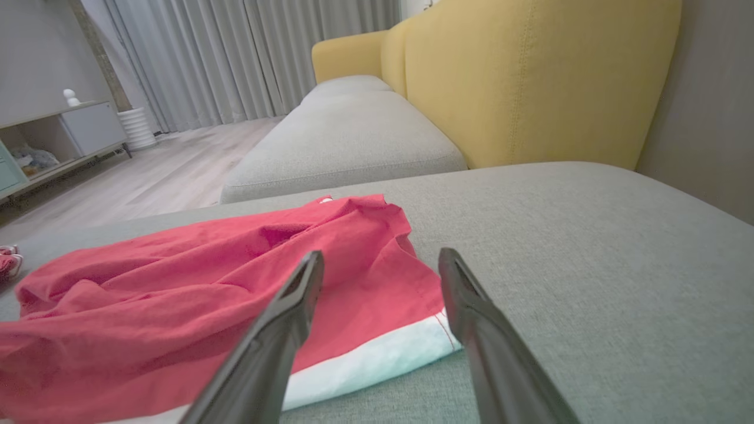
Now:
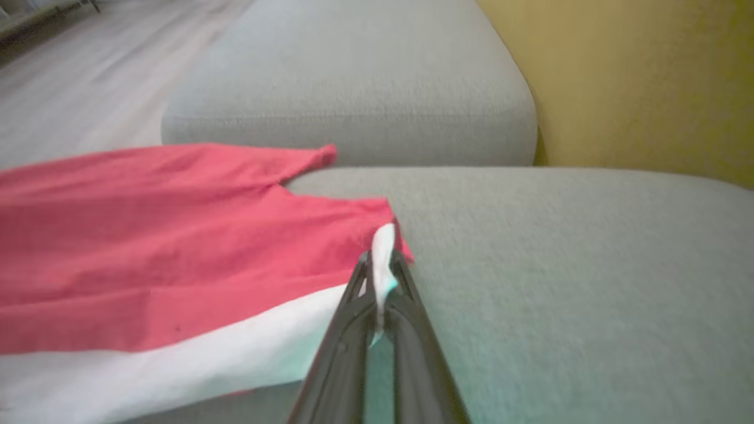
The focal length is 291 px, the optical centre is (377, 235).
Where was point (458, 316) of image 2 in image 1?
[411, 203]
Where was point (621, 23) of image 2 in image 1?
[488, 99]
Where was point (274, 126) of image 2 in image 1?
[300, 183]
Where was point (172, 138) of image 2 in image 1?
[231, 199]
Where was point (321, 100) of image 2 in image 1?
[328, 165]
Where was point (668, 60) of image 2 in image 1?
[514, 108]
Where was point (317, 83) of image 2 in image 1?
[324, 157]
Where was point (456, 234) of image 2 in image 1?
[409, 186]
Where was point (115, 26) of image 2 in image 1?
[146, 165]
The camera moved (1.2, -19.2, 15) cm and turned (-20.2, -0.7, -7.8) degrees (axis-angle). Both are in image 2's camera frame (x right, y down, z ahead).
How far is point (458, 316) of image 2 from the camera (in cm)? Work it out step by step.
In image 1: (411, 203)
Lens distortion: small
With the camera's turn undone = (411, 203) rotated by (20.2, 0.7, 7.8) degrees = (430, 96)
Parallax in y = 96 − 316 = -220 px
Pixels from centre = 96 − 235 = -139 px
Depth = (focal length × move down − pixels from centre × move ahead) / parallax = (291 × (-19.2) − (-139) × 15) / (-220) = (-5587.2 − (-2085)) / (-220) = -3502.2 / (-220) = 15.9 cm
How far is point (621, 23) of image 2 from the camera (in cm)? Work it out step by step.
In image 1: (488, 99)
Lens distortion: too large to triangulate
Depth by eye ≈ 29.7 cm
